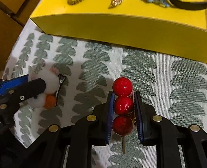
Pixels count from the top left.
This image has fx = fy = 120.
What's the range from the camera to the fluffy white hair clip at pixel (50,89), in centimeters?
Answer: 14.8 centimeters
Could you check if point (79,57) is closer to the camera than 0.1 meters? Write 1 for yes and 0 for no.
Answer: 0
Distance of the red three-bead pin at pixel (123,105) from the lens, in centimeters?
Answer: 10.6 centimeters
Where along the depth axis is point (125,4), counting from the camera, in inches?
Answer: 6.5 inches
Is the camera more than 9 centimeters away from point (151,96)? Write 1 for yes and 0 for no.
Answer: 1
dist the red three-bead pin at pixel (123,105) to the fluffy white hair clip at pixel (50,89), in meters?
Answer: 0.094 meters
